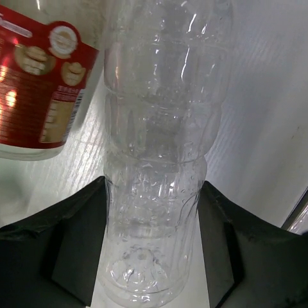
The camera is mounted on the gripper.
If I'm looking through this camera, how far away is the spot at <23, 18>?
The spot at <23, 18> sits about 10.1 cm away.

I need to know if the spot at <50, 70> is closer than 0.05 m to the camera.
No.

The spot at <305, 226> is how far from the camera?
It's about 19.9 cm away.

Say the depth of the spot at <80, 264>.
Somewhere near 10.0 cm.

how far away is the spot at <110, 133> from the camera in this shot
16.7 cm, roughly.

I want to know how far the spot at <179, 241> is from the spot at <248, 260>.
approx 12.7 cm

